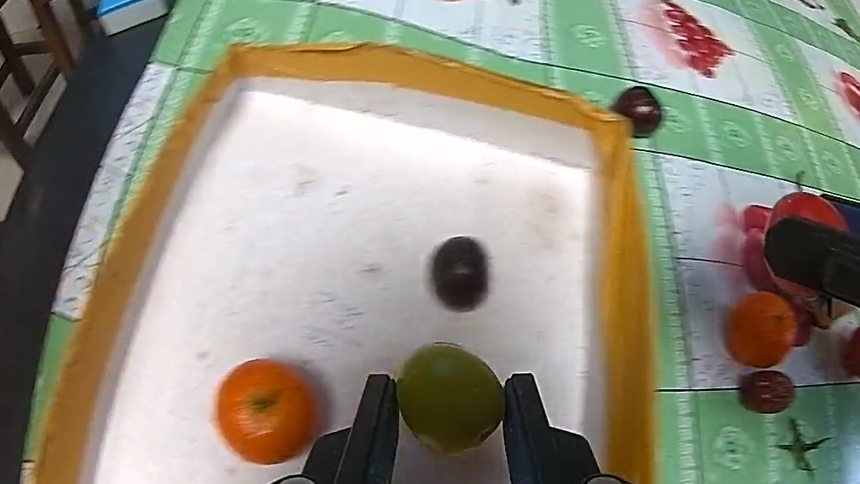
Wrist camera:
The dark plum lies, in relation to the dark red fruit at x=769, y=391, on the left side of it in the image.
The dark red fruit at x=769, y=391, when compared with the green fruit at x=451, y=397 in the photo, sits on the right.
the depth move for the green fruit at x=451, y=397 to reach the dark red fruit at x=769, y=391, relative to the camera, is farther
